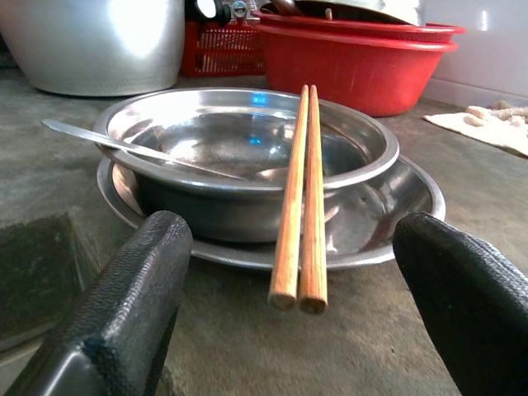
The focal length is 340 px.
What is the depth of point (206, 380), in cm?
10.8
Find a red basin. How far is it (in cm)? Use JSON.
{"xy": [363, 67], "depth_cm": 36.9}
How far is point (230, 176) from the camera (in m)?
0.22
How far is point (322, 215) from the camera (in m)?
0.10
